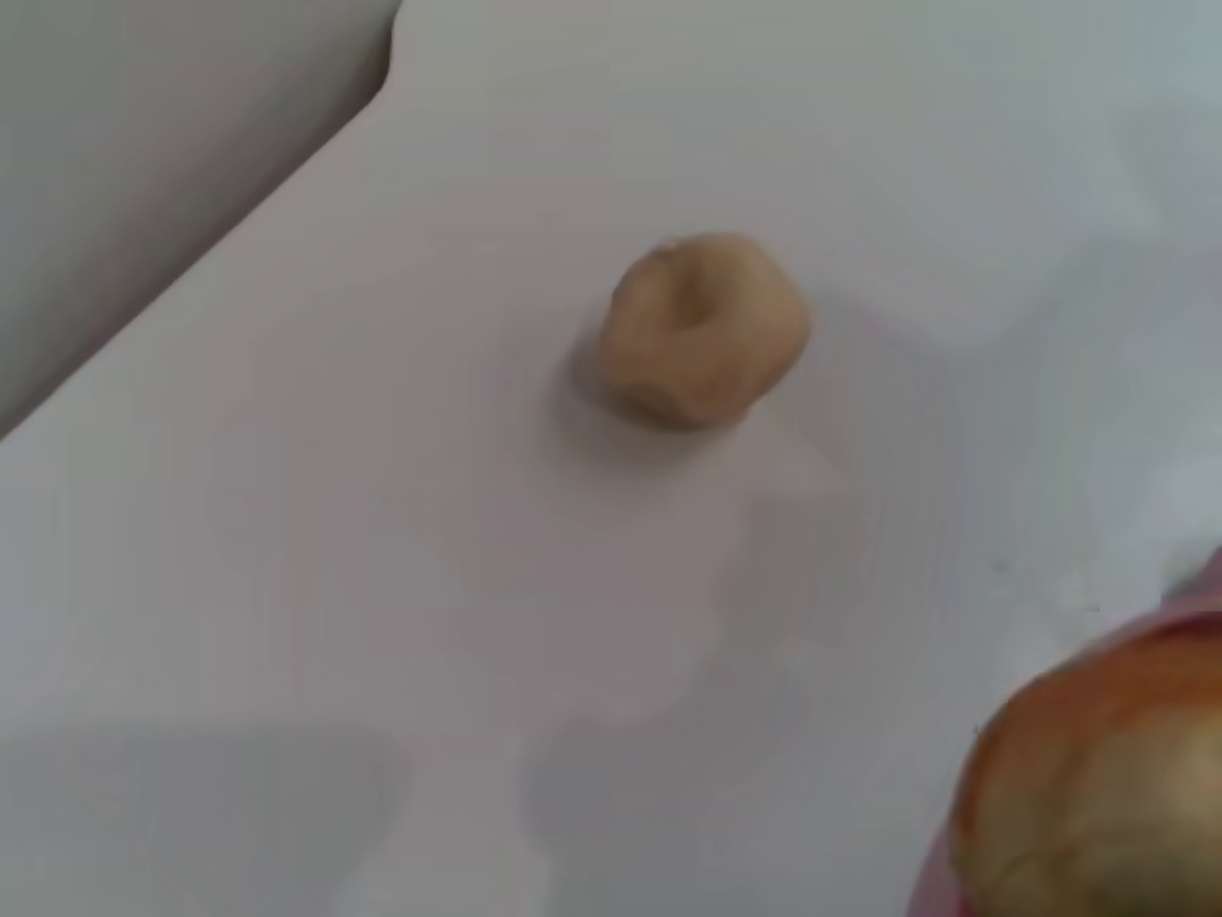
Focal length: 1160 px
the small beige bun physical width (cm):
5
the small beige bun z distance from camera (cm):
33
